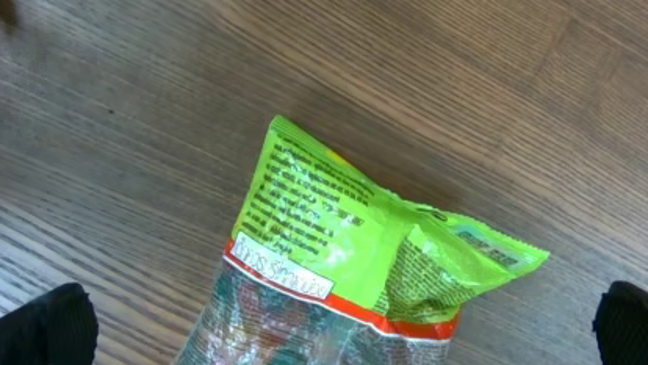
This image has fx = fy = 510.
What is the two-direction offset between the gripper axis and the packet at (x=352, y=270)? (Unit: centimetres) 0.2 right, 8.0 down
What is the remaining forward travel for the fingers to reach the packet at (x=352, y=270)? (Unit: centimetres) 10.3
